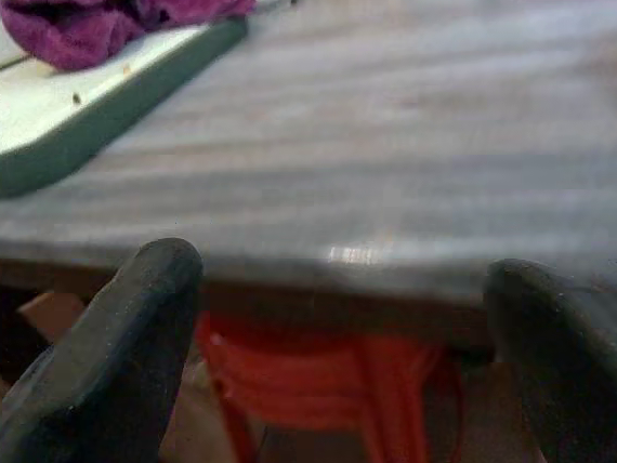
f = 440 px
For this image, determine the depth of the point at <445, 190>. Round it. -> Approximately 16 centimetres.
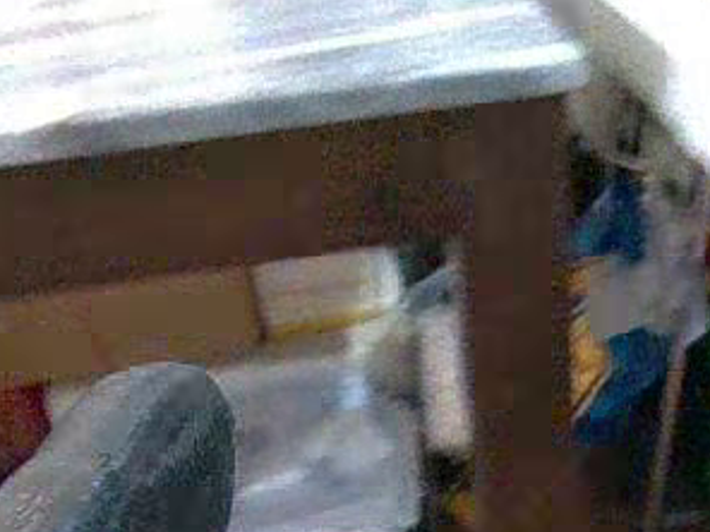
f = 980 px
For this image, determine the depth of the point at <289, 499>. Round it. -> Approximately 90 centimetres.
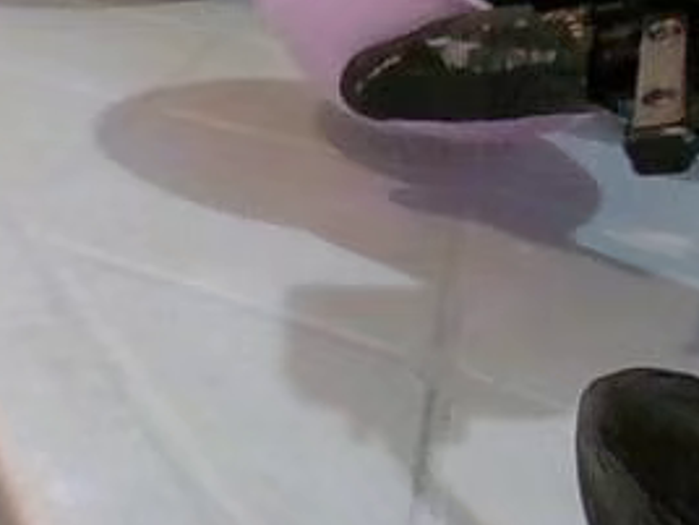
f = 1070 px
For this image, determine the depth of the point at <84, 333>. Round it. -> Approximately 22 centimetres.
